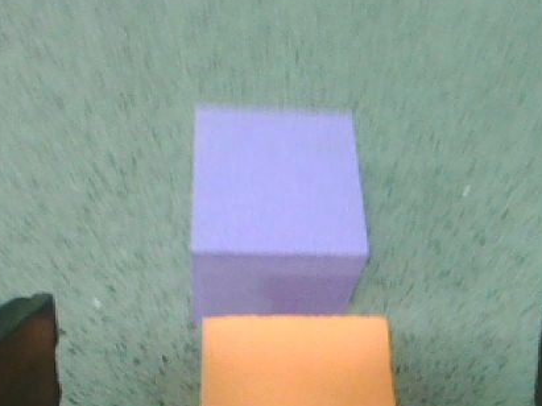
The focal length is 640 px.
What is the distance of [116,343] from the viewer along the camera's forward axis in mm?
253

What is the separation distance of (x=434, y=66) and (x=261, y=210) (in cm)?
17.7

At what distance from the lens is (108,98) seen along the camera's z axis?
0.318 meters

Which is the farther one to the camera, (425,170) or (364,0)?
(364,0)

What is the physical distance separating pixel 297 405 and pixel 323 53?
212 millimetres

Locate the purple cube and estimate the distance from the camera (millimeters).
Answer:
(276,208), 222 millimeters

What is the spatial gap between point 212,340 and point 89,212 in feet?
0.369

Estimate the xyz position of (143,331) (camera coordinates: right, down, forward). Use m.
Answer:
(-0.050, 0.050, 0.256)

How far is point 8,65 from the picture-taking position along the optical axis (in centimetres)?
32.3

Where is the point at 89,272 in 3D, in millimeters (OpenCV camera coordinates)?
(-74, 28, 268)

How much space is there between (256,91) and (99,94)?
77 millimetres

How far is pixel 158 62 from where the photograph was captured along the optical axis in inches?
13.14

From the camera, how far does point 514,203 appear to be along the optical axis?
12.02 inches

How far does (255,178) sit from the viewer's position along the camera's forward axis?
0.745 ft

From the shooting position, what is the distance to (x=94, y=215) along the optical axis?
0.926ft

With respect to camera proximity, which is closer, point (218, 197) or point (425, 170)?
point (218, 197)

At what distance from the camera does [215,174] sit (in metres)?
0.227

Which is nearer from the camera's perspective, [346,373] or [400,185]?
[346,373]
